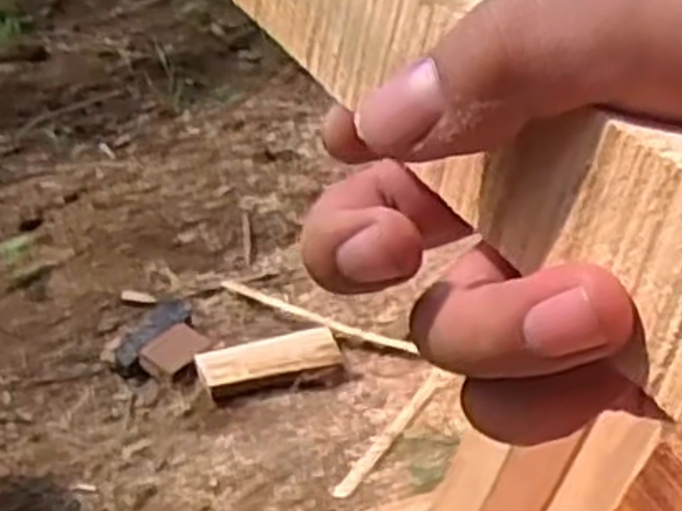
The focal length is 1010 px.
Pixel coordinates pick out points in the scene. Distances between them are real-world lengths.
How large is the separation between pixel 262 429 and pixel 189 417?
0.382ft

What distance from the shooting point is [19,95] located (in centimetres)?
263.7

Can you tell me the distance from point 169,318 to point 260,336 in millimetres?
152

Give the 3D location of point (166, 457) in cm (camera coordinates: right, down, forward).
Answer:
(-24.7, 28.7, 145.7)

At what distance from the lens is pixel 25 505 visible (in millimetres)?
1388

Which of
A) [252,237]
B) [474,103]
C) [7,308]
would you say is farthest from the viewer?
[252,237]

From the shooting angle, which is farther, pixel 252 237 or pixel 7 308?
pixel 252 237

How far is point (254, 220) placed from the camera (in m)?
1.925

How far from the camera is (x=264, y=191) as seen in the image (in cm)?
198.3

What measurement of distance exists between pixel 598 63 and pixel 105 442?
1429 mm

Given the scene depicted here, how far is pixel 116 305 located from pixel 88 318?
5.2cm

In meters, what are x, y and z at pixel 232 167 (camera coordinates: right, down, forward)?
(-0.219, -0.179, 2.077)

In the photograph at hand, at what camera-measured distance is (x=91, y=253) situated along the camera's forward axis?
6.048 ft

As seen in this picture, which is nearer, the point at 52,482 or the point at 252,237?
the point at 52,482

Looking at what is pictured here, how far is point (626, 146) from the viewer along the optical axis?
0.161m

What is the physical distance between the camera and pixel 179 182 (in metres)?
2.070

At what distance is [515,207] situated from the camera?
0.616 ft

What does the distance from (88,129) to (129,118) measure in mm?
111

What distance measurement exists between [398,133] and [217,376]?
4.584 ft

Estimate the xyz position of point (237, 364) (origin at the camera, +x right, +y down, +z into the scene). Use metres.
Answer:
(-0.158, 0.168, 1.572)

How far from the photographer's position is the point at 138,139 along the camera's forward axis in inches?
96.16

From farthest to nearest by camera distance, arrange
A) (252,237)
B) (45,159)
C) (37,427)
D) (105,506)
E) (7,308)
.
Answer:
(45,159), (252,237), (7,308), (37,427), (105,506)
